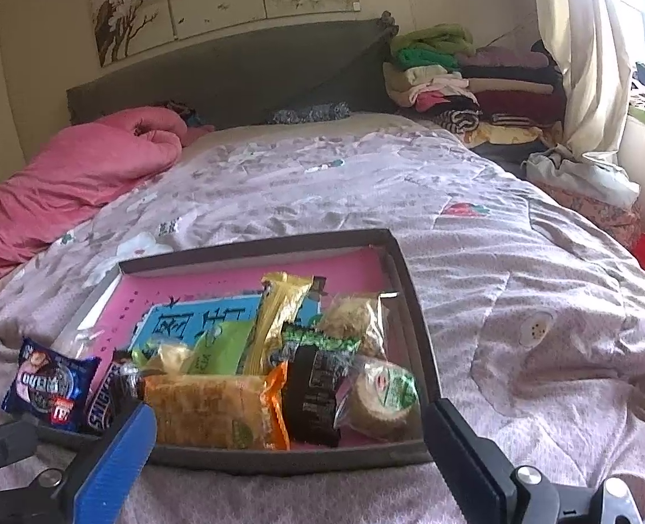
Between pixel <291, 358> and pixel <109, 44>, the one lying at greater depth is pixel <109, 44>.
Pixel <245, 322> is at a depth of 0.8 ft.
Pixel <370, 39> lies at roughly 5.8 ft from the camera.
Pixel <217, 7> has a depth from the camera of 5.8 ft.
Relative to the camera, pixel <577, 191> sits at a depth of 3.5 ft.
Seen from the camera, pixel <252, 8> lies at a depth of 5.9 ft.
